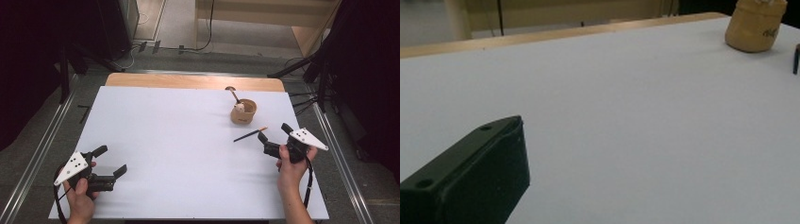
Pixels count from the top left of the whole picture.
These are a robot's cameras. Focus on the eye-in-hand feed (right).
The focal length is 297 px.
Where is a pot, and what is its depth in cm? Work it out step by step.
Location: (756, 23)
Opposite edges: (745, 50), (761, 3)
Size in pixels = sqrt((761 - 745)**2 + (50 - 3)**2) = 50 px
Physical size ~ 7.1 cm
Depth = focal length * physical size / size in pixels = 297 * 7.1 / 50 = 42.2 cm
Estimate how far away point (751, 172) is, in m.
0.229
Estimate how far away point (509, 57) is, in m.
0.358
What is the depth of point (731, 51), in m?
0.464
